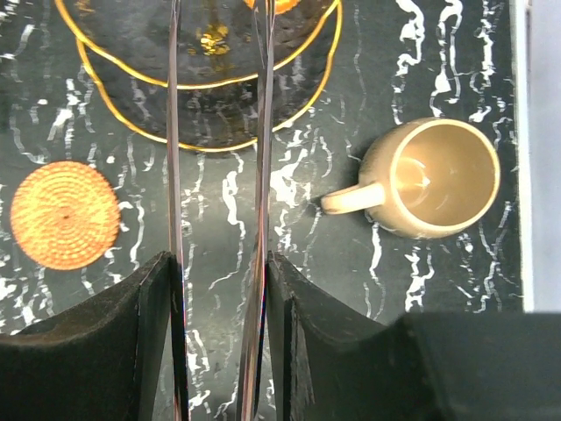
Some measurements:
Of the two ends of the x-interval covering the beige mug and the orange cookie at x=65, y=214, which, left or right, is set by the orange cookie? left
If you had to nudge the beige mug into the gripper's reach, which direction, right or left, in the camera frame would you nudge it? left
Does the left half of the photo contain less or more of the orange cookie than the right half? more
